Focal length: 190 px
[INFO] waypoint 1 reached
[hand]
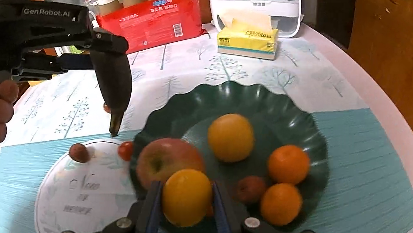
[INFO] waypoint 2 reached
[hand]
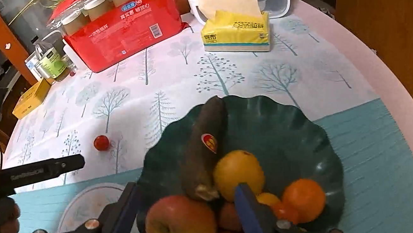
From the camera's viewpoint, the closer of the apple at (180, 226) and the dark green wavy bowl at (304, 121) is the apple.
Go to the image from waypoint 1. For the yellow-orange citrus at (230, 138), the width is 5.2 cm.
